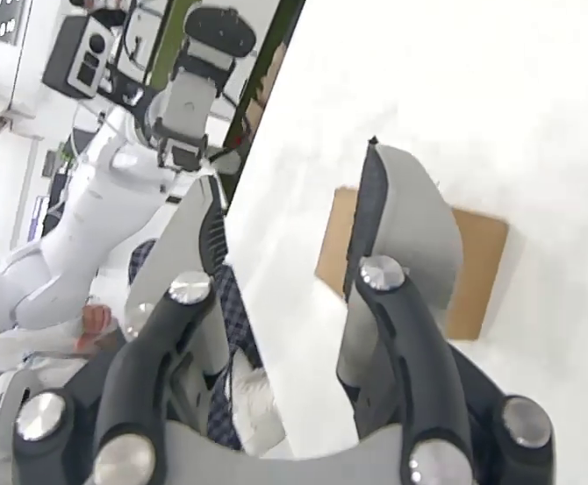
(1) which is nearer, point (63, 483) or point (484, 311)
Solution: Point (63, 483)
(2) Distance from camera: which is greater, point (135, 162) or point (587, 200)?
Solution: Point (135, 162)
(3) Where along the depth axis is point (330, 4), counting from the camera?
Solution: About 54.3cm
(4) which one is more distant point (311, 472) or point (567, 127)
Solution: Point (567, 127)
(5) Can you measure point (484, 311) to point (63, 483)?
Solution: About 26.9cm
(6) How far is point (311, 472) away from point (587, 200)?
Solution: About 23.9cm
